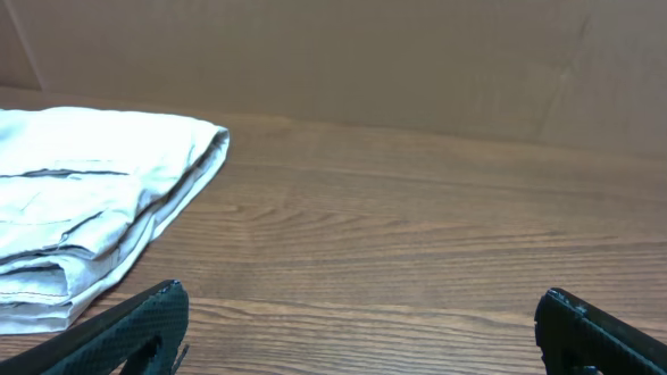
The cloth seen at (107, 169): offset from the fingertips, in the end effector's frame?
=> 24.0cm left; 7.6cm down; 23.4cm forward
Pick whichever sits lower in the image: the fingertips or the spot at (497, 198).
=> The fingertips
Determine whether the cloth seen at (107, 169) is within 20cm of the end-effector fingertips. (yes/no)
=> No
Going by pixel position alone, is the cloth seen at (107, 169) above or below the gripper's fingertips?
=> Above
